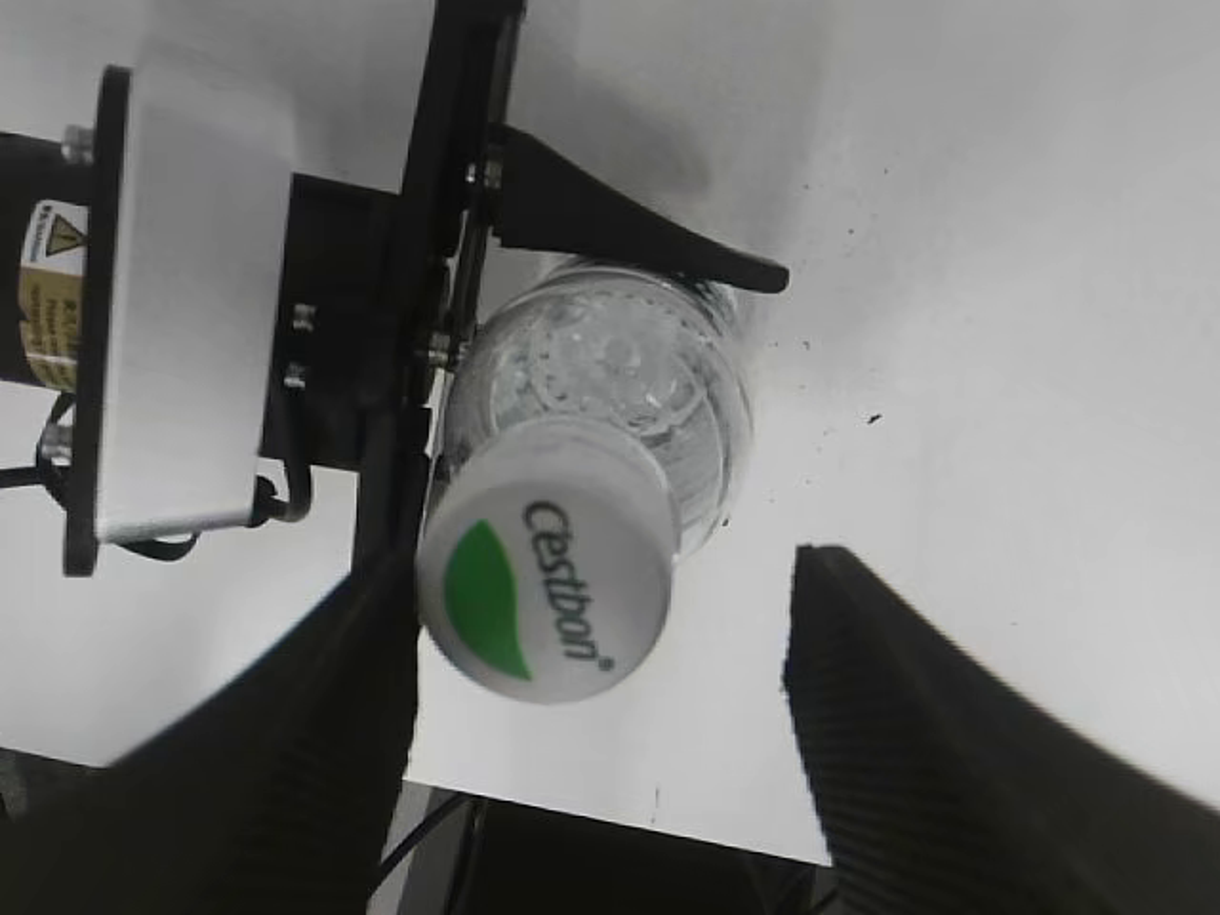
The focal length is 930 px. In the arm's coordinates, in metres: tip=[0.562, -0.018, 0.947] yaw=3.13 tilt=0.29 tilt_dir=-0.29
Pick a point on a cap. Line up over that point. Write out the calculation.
Cap: pixel (548, 582)
Going straight down, the gripper lands at: (606, 618)
Error right in the image ~ -0.005 m
Error up in the image ~ 0.009 m
Image right, in the arm's axes = (cos(yaw), sin(yaw)) = (cos(3.13), sin(3.13)) = (-1.000, 0.012)
Image up, in the arm's axes = (-sin(yaw), cos(yaw)) = (-0.012, -1.000)
Move = error right * image right + error up * image up = -0.005 * (-1.000, 0.012) + 0.009 * (-0.012, -1.000) = (0.005, -0.009) m
New position = tip + move = (0.562, -0.018) + (0.005, -0.009) = (0.567, -0.027) m
Length of the move = sqrt(0.005**2 + (-0.009)**2) = 0.010 m
Lined up before moving (within 0.02 m)? 0.010 < 0.02, so yes
